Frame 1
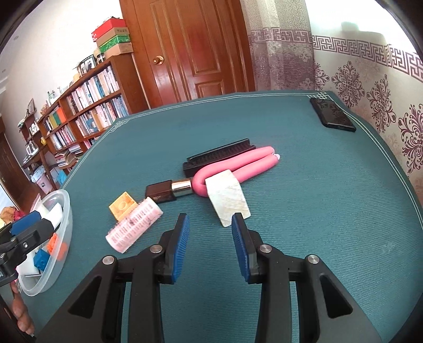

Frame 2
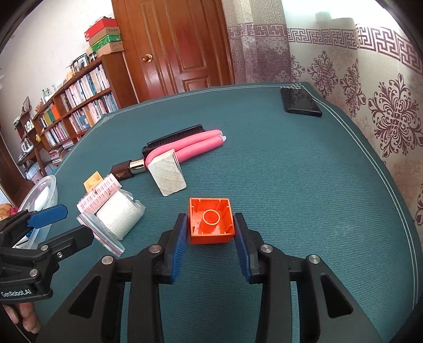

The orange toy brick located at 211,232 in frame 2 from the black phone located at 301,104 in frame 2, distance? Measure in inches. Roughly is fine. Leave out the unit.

12

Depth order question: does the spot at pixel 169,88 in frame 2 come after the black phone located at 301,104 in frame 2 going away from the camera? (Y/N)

Y

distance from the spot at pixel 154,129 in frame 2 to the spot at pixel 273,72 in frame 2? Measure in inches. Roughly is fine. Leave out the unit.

17

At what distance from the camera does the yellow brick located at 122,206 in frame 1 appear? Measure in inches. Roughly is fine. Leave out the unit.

7

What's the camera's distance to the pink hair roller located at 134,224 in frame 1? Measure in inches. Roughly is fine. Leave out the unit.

6

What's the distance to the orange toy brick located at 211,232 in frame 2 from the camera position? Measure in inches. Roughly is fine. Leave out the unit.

4

